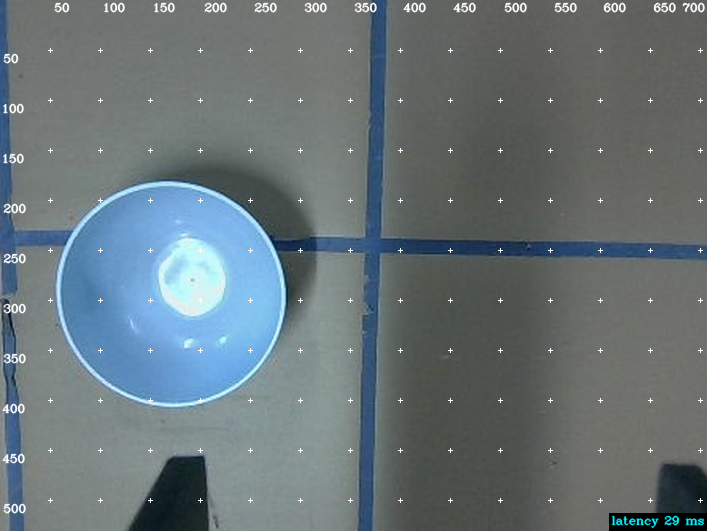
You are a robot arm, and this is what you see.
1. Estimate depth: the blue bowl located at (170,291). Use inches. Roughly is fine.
19 inches
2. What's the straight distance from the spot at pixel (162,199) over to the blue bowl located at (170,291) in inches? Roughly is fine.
3 inches
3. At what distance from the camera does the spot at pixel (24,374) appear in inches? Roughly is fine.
20 inches
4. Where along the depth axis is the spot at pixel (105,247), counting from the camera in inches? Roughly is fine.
18 inches
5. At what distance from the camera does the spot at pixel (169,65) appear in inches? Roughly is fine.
18 inches
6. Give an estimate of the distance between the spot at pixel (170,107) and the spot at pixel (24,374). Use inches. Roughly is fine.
8 inches
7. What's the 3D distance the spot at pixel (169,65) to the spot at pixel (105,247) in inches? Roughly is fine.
5 inches
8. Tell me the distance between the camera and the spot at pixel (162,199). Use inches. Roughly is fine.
18 inches
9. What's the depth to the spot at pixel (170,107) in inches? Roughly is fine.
19 inches
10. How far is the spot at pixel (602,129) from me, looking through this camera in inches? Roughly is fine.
18 inches
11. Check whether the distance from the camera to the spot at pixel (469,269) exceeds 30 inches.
No
